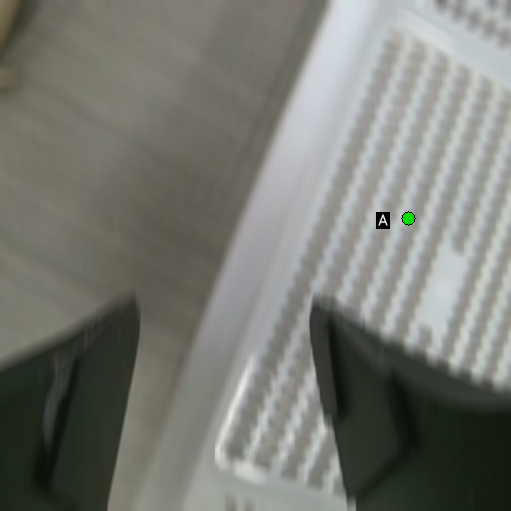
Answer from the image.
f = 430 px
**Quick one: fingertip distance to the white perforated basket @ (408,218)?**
That's about 14.4 centimeters.

